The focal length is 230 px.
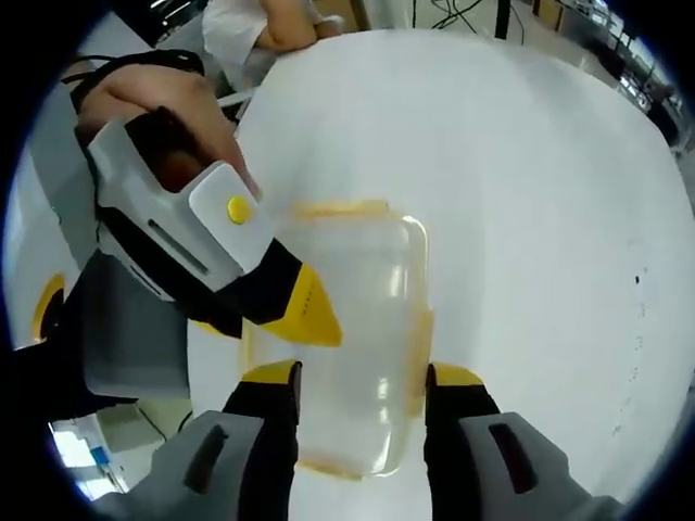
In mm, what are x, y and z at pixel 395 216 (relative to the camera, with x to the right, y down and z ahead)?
(35, -42, 199)

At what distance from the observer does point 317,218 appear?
218mm

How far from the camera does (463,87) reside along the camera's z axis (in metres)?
0.211

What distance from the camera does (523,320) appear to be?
156 mm

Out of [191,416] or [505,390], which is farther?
[191,416]

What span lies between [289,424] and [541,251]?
22.6 cm

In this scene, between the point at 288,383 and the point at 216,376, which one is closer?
the point at 288,383

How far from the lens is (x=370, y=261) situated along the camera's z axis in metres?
0.197

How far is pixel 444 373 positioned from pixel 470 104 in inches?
11.24

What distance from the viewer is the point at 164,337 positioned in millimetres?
233

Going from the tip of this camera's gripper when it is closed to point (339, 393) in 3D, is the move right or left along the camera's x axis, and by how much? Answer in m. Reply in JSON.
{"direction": "left", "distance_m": 0.026}

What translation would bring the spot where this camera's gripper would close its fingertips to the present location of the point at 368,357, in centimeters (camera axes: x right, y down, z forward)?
(-0.1, 2.3, 5.5)

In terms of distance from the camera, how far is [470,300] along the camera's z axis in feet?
0.563

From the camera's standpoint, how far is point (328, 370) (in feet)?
0.617

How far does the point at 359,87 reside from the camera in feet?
0.803

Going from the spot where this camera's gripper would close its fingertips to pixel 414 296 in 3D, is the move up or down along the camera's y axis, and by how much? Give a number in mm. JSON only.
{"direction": "up", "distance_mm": 29}

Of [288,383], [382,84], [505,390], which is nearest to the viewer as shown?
[288,383]

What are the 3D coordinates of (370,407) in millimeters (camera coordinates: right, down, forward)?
(13, 125, 173)

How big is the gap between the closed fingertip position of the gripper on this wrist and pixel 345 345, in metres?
0.066

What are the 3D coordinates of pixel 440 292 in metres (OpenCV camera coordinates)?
(0.069, 0.023, 0.179)

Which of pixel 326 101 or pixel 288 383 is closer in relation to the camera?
pixel 288 383

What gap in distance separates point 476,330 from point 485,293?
0.104ft

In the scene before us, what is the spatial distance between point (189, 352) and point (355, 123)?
0.359 metres

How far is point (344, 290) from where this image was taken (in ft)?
0.650

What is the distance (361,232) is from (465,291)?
0.339 feet

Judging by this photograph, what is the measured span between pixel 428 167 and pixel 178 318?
37.9 cm

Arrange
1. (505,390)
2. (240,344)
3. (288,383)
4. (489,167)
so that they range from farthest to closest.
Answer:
(240,344), (489,167), (505,390), (288,383)
